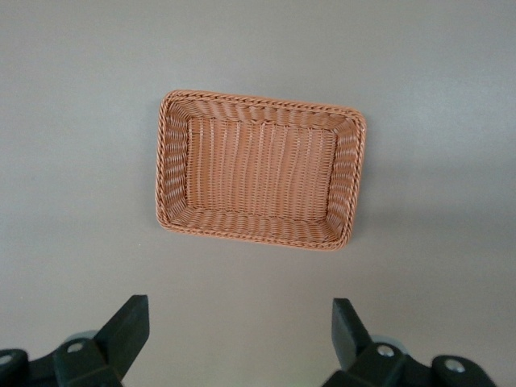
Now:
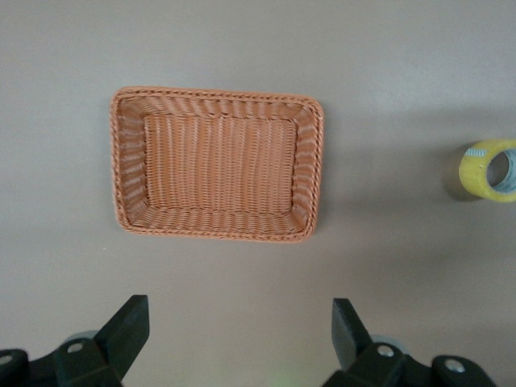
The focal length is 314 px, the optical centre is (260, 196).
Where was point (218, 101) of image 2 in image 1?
[263, 108]
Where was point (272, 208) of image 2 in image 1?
[307, 215]
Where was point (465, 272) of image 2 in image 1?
[500, 294]
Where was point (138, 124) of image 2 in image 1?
[183, 126]
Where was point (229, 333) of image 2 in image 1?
[254, 337]
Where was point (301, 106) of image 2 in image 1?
[345, 117]
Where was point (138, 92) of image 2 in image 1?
[187, 95]
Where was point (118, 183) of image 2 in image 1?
[161, 181]
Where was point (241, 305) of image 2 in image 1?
[268, 311]
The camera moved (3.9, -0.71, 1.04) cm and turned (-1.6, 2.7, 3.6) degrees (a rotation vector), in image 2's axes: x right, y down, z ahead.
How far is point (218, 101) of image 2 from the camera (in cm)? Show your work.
In image 1: (263, 108)
Lens distortion: small
Without the rotation = (263, 108) rotated by (1.6, -2.7, -3.6) degrees = (242, 99)
Disparity in x = 242 - 218 = 24 px
Pixels from centre = 242 - 260 = -18 px
Depth = (focal length × move right - pixels from centre × move ahead) / disparity = (314 × 3.9 - (-18) × 1.04) / 24 = (1224.6 - (-18.72)) / 24 = 1243.32 / 24 = 51.8 cm
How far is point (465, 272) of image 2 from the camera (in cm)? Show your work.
In image 1: (500, 294)
Lens distortion: small
Without the rotation = (500, 294) rotated by (1.6, -2.7, -3.6) degrees = (481, 267)
Disparity in x = 481 - 465 = 16 px
Pixels from centre = 481 - 260 = 221 px
Depth = (focal length × move right - pixels from centre × move ahead) / disparity = (314 × 3.9 - 221 × 1.04) / 16 = (1224.6 - 229.84) / 16 = 994.76 / 16 = 62.2 cm
